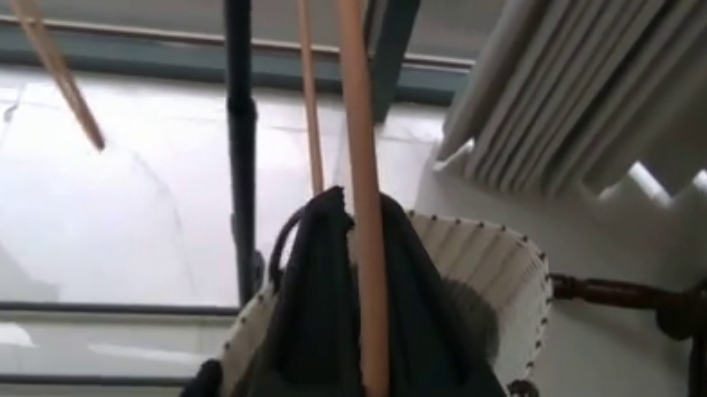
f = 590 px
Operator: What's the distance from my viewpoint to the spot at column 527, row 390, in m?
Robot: 0.70 meters
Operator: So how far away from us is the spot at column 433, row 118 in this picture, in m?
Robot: 1.53 meters
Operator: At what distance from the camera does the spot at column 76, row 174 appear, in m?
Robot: 1.29 meters
